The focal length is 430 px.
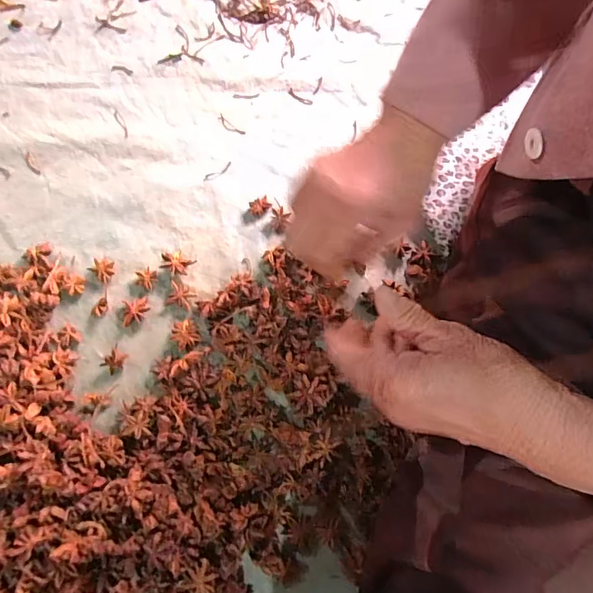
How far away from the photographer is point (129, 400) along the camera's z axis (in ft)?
1.28

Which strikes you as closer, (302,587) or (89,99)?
(302,587)

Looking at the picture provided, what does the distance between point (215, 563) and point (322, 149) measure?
401mm

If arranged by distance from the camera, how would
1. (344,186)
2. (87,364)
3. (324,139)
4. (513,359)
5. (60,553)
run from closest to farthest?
(513,359) → (344,186) → (60,553) → (87,364) → (324,139)

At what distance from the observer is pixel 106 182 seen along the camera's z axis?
0.44 m

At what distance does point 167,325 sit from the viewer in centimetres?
40.8

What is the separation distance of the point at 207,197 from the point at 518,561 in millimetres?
386

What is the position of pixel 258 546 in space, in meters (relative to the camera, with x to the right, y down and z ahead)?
(-0.031, 0.206, 0.353)

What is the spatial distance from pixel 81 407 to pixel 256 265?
0.672 feet

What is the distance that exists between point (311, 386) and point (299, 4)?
1.427 feet

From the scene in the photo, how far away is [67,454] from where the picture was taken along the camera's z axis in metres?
0.35

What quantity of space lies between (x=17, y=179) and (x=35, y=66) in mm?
138

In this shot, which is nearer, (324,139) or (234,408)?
(234,408)

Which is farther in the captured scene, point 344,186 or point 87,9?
point 87,9

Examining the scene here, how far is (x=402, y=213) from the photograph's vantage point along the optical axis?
0.29m

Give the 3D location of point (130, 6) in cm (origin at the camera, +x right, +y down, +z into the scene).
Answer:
(-19.1, -33.4, 49.5)

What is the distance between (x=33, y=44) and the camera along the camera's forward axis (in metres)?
0.48

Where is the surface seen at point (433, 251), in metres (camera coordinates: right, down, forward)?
(0.135, -0.044, 0.423)

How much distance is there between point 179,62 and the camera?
475 millimetres

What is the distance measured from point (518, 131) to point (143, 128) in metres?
0.36

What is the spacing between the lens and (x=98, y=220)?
0.43 m

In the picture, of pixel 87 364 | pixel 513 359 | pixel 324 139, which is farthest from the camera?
pixel 324 139

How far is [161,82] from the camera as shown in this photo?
47.0 cm
